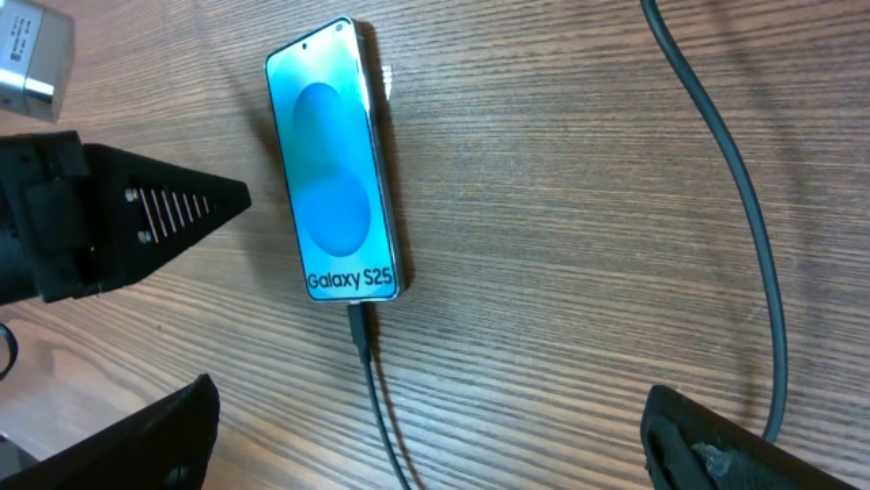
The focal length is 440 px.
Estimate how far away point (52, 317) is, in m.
0.480
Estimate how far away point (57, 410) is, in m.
0.514
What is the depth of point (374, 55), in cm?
22.4
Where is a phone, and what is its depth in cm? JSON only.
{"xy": [318, 83], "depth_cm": 23.4}
